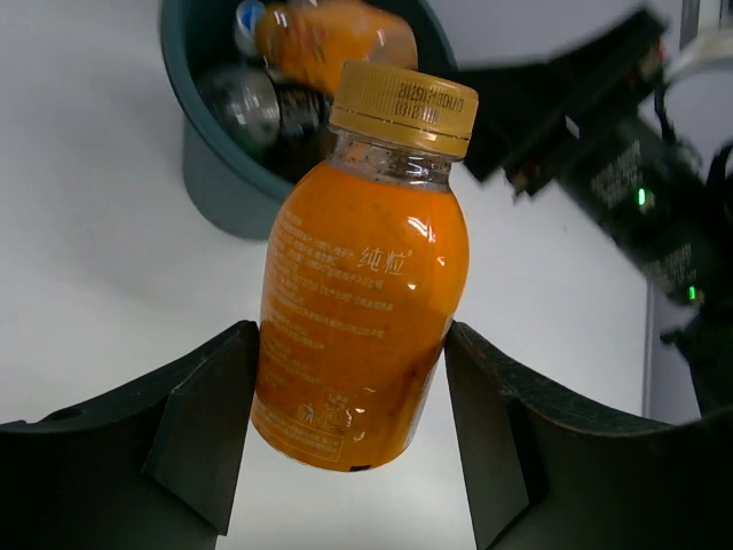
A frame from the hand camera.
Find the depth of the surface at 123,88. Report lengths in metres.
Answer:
Around 0.481 metres.
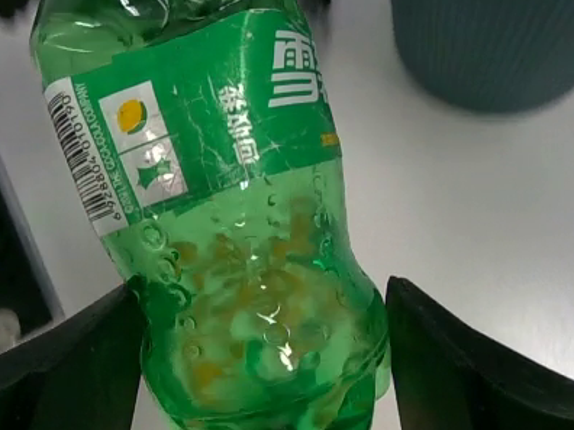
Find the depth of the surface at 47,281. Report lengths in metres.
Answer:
Around 0.476 metres.
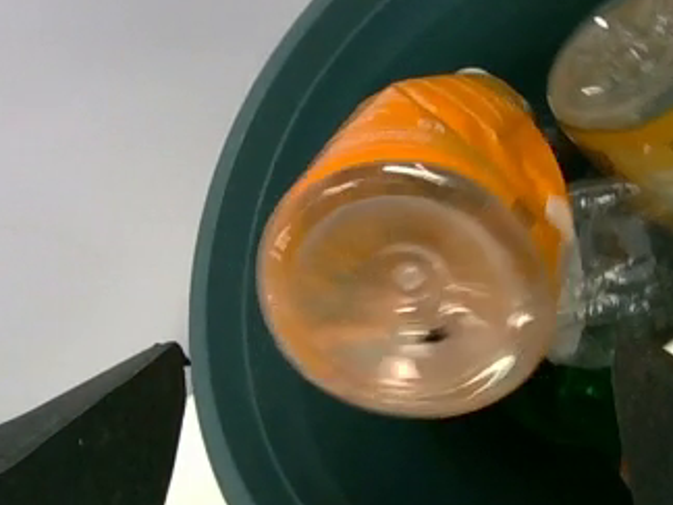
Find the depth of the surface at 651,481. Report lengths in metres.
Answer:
Around 0.121 metres.
